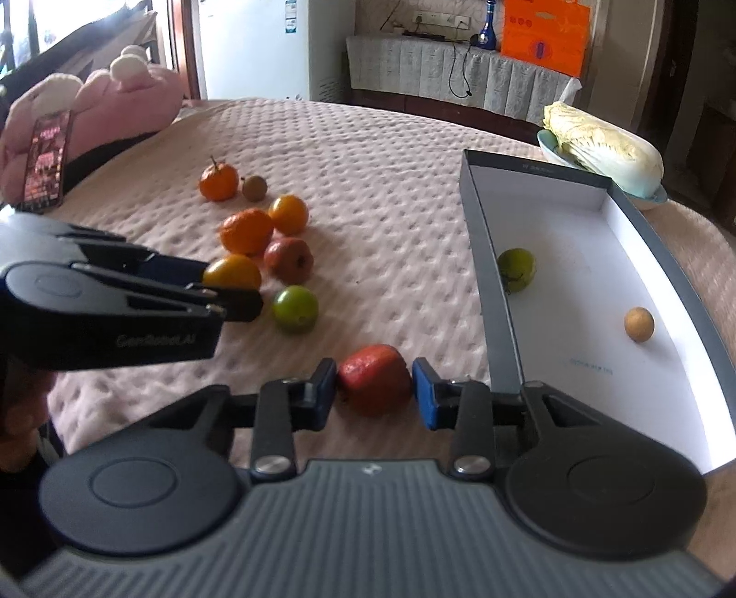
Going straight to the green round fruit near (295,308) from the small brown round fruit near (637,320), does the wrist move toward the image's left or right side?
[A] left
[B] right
A
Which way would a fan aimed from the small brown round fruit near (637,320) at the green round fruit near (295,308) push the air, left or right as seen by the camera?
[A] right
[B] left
B
